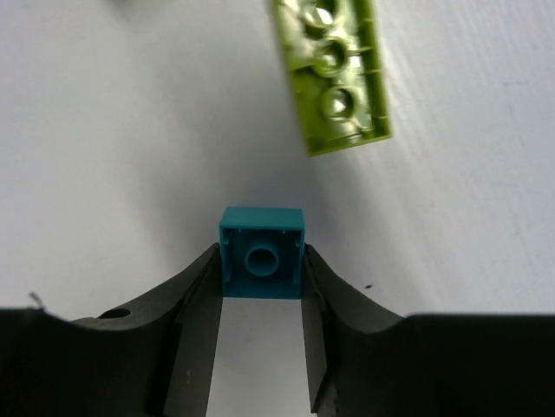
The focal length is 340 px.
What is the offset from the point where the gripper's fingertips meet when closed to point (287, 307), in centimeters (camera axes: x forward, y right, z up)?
(2.7, 1.1, -3.2)

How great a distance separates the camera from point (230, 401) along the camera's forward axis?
0.658 feet

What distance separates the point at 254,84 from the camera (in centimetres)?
14.0

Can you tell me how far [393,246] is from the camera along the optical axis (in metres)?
0.161

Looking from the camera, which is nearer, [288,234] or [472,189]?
[288,234]

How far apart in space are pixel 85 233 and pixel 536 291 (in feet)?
0.739

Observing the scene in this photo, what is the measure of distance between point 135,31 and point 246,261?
102 millimetres

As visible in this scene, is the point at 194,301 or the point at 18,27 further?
the point at 18,27

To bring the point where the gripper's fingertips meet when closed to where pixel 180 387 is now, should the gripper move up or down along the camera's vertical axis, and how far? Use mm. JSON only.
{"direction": "down", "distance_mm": 23}

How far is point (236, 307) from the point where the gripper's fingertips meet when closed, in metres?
0.046

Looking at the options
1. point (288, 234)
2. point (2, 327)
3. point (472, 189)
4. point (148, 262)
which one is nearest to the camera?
point (2, 327)

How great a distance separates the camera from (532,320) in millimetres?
34

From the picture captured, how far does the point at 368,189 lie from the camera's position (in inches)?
6.02

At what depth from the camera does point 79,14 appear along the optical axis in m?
0.135

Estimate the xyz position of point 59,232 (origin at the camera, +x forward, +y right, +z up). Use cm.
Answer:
(16.8, -10.9, -0.9)

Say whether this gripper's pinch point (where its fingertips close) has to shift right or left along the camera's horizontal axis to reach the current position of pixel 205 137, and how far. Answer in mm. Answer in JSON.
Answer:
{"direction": "left", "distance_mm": 25}

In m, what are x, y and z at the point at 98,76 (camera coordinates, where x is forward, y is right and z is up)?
(0.143, -0.076, 0.058)

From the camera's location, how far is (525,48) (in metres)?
0.130

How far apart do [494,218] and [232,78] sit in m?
0.132

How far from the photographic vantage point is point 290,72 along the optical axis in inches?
4.67

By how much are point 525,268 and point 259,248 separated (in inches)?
5.22

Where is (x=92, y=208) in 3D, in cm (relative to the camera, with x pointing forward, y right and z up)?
(16.3, -9.0, 0.2)

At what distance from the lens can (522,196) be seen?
0.492ft

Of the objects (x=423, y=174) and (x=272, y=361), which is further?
(x=272, y=361)

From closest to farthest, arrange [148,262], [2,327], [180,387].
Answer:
[2,327]
[180,387]
[148,262]

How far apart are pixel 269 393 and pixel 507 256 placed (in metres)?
0.147

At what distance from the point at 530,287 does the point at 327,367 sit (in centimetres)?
14.9
